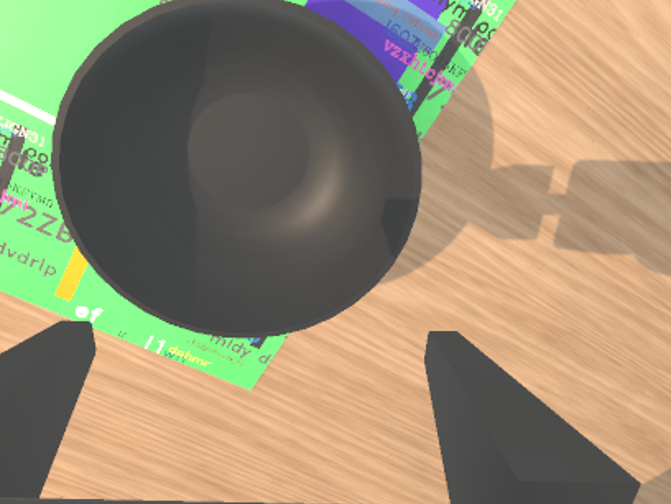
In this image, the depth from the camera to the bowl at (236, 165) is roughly 0.250 meters.
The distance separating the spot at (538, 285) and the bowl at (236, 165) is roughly 0.182 meters.
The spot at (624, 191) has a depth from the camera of 0.280 meters.
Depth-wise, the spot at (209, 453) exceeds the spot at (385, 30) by 0.117 meters.
